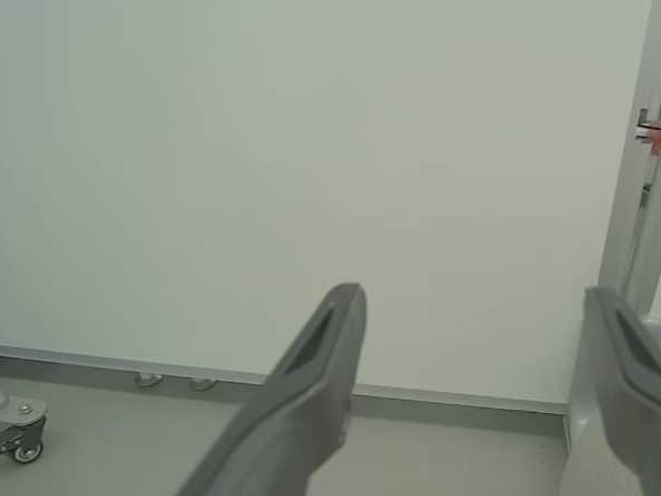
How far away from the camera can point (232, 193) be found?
73.9 centimetres

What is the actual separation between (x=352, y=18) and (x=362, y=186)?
0.192 m

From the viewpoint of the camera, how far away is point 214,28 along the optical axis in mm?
658

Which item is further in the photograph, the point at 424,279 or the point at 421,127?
the point at 424,279

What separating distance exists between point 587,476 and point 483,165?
0.368 meters

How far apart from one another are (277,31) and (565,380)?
1.899 ft

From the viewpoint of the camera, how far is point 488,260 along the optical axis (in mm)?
680

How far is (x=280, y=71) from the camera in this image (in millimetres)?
657

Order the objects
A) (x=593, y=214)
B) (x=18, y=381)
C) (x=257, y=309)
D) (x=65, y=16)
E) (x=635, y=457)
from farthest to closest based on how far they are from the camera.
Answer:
(x=18, y=381)
(x=257, y=309)
(x=65, y=16)
(x=593, y=214)
(x=635, y=457)

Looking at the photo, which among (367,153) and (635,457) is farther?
(367,153)

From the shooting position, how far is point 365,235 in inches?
28.10

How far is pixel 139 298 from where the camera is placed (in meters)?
0.848

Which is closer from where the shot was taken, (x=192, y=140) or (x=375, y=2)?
(x=375, y=2)

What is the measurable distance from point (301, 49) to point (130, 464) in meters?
0.598

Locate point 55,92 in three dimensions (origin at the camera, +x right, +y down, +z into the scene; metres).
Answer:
(-0.326, -0.188, 0.746)

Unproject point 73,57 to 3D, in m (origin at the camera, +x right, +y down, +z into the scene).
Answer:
(-0.296, -0.223, 0.721)

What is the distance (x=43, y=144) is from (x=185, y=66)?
0.229 metres

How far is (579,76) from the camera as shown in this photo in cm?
56.4

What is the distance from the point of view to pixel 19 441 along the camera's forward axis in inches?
32.01

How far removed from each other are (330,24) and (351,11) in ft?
0.091

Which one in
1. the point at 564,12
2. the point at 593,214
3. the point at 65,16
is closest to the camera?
the point at 564,12

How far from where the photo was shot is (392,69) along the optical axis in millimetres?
621

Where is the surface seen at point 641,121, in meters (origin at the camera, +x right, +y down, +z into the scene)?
(0.348, -0.144, 0.564)
